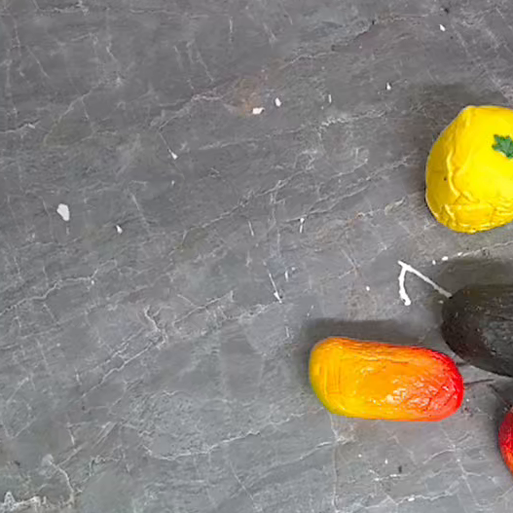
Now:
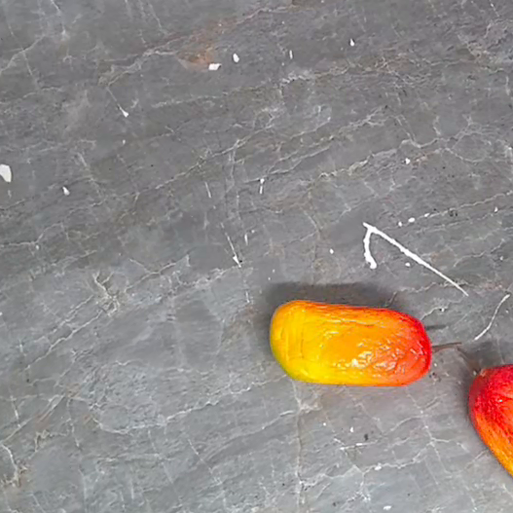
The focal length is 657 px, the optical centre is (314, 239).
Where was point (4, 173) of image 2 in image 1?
[63, 212]
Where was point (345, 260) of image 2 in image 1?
[380, 297]
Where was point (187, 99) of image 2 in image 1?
[232, 142]
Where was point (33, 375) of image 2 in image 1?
[88, 403]
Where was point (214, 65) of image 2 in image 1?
[258, 109]
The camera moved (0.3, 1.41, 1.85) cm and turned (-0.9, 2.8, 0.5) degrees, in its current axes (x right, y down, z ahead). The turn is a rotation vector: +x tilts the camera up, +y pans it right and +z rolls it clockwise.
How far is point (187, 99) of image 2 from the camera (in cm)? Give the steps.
Match in image 1: (232, 142)
Lens distortion: small, but non-square pixels can throw off triangulation
Estimated depth ~ 38.1 cm
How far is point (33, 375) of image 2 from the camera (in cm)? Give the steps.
Match in image 1: (88, 403)
Lens distortion: small, but non-square pixels can throw off triangulation
Estimated depth ~ 33.3 cm
